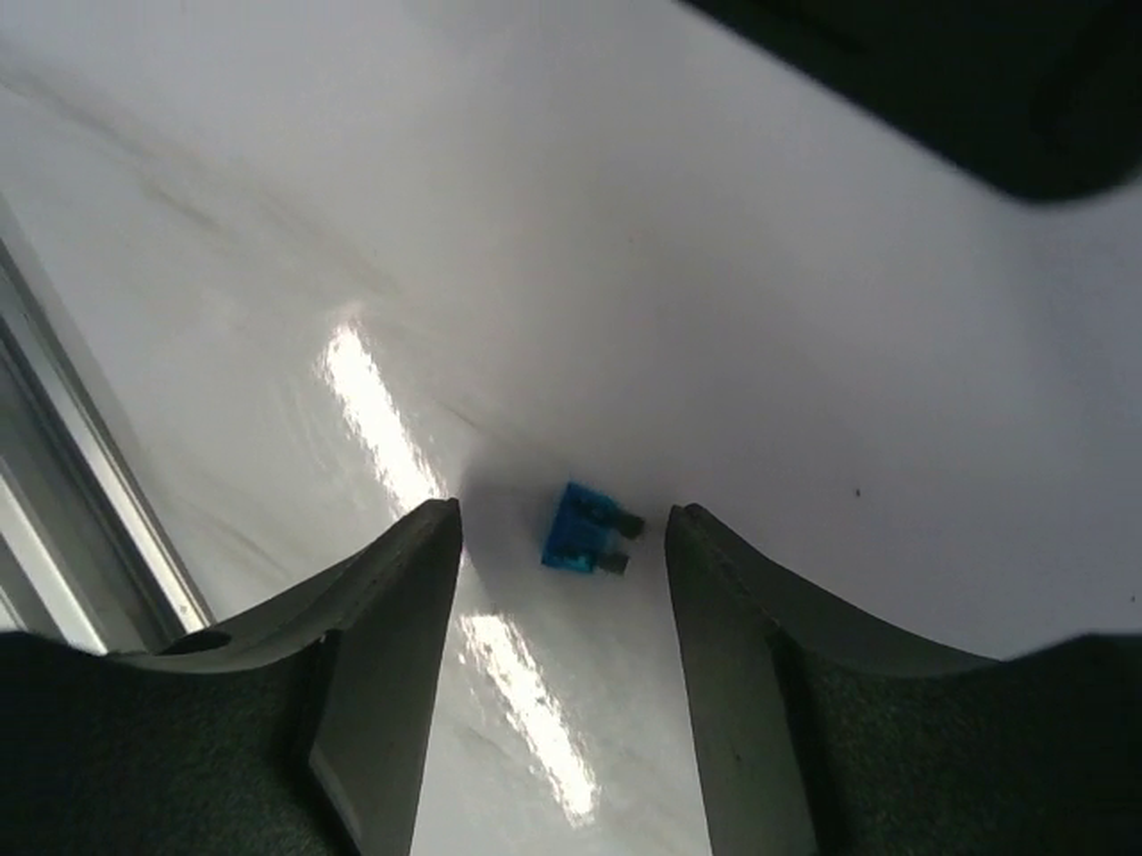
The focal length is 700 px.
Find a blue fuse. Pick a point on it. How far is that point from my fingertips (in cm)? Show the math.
Where the fingertips would meet: pixel (549, 517), depth ~ 14.9 cm
Blue fuse: pixel (589, 526), depth ~ 15.3 cm
Forward = object depth - fingertip depth = 15.3 - 14.9 = 0.4 cm
Right of the fingertips ~ 0.9 cm
Down from the fingertips ~ 0.3 cm
Distance = sqrt(forward**2 + right**2 + down**2) = sqrt(0.4**2 + 0.9**2 + 0.3**2) = 1.0 cm
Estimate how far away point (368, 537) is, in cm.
16.0
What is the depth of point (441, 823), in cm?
17.0
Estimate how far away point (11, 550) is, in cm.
17.1
